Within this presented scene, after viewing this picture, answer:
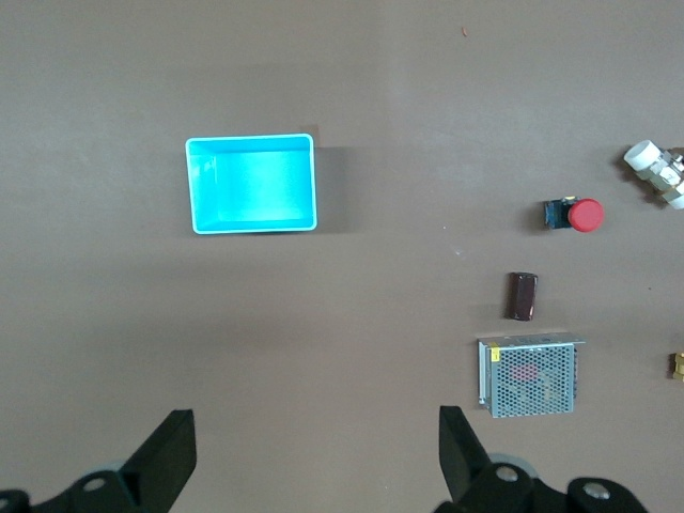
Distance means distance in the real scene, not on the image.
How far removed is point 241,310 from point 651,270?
561 mm

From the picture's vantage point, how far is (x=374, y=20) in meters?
0.509

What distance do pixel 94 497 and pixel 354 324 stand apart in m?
0.478

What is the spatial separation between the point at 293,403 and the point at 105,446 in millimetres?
285

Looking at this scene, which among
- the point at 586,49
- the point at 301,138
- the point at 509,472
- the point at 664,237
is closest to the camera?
the point at 509,472

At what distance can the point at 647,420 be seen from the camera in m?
0.590

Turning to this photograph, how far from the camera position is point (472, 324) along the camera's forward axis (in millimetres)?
569

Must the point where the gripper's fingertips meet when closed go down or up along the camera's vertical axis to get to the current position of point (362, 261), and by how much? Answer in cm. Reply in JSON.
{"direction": "up", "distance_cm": 6.2}

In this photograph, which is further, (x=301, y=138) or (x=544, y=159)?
(x=544, y=159)

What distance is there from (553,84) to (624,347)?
371mm

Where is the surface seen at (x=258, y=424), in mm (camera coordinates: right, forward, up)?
(-125, 593, -235)

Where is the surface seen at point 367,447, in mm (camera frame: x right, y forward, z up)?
(32, 598, -270)

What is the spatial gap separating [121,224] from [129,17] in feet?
0.849

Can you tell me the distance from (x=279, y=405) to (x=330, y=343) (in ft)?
0.388

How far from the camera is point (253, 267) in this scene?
557 mm

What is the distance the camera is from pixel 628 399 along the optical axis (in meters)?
0.585

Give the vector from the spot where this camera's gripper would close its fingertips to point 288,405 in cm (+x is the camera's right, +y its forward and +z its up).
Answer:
(-7.1, 42.4, -14.3)

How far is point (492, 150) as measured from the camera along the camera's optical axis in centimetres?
53.3

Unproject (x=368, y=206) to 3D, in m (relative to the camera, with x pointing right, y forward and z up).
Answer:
(0.030, 0.545, 0.071)

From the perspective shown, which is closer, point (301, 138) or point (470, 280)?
point (301, 138)

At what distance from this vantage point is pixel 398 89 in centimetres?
52.2

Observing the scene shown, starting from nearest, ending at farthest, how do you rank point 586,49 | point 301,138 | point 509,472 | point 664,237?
point 509,472 < point 301,138 < point 586,49 < point 664,237

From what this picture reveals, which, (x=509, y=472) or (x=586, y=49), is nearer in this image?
(x=509, y=472)

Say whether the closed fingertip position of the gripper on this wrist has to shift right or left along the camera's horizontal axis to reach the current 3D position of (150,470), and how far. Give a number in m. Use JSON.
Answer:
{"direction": "left", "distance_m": 0.044}

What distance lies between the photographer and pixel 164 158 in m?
0.535

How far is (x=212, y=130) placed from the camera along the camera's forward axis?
1.739ft

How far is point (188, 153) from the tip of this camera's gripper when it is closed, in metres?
0.388
